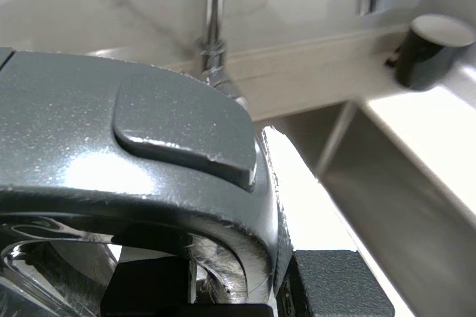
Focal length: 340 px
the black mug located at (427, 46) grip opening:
8.7 centimetres
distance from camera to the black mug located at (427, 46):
51.0 centimetres
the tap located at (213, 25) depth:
41.9 centimetres
